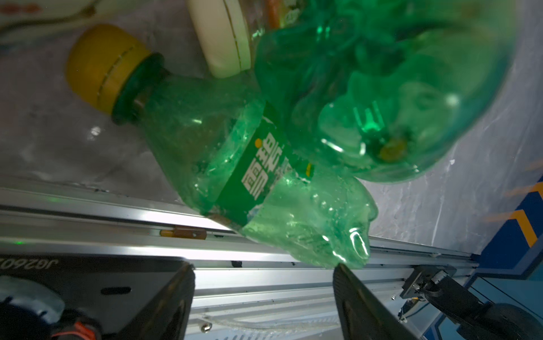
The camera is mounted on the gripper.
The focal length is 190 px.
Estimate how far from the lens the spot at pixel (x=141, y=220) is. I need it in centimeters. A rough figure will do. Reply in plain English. About 13 centimetres.
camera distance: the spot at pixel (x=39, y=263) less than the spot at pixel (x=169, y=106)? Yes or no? no
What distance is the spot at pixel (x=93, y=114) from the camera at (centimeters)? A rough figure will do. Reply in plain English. 9 centimetres or so.
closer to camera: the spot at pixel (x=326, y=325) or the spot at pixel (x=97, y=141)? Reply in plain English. The spot at pixel (x=97, y=141) is closer.
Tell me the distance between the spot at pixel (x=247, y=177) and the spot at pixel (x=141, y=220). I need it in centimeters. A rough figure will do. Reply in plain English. About 10 centimetres.
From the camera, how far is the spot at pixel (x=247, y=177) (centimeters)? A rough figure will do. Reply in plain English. 7 centimetres from the camera.
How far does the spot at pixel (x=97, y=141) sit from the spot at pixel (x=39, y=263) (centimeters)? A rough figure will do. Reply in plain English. Estimated: 8 centimetres.
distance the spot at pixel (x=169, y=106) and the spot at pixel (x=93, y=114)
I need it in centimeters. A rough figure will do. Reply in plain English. roughly 5 centimetres
